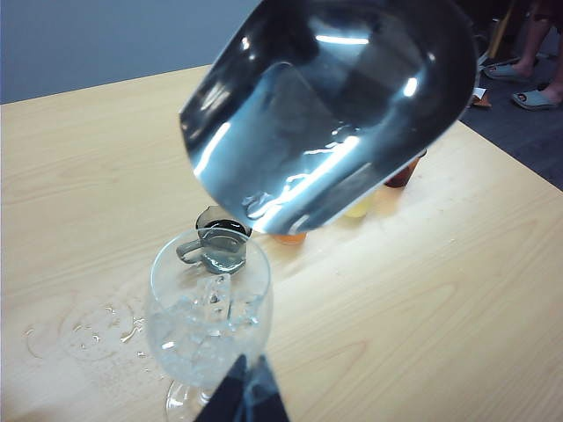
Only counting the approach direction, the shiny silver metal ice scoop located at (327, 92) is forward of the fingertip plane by 6 in.
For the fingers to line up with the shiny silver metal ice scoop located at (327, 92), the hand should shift 1 in to the right.
